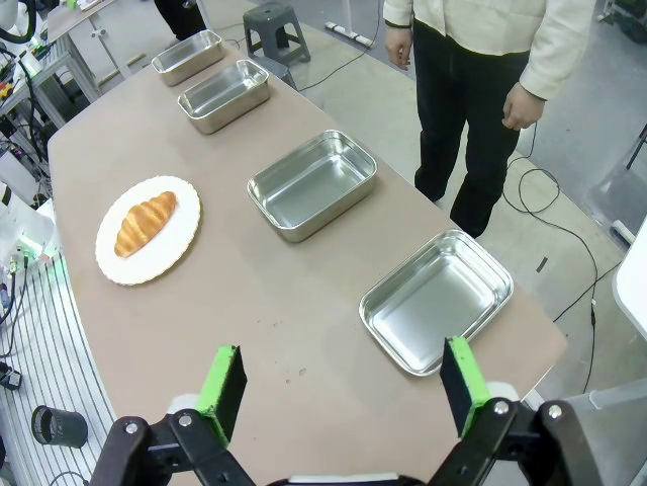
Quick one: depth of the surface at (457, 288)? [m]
about 0.490 m

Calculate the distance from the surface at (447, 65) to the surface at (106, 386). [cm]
about 100.9 cm

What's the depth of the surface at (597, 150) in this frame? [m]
about 1.637 m

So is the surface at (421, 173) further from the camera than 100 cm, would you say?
yes

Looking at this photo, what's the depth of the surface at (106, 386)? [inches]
about 19.0 in

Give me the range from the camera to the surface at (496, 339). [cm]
about 45.0 cm

